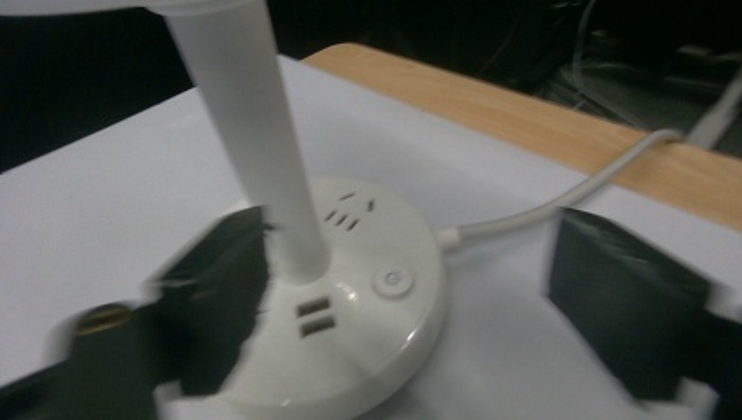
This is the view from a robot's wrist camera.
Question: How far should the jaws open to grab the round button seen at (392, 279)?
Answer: About 1.5 centimeters.

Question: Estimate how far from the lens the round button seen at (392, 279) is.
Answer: About 15.0 centimeters.

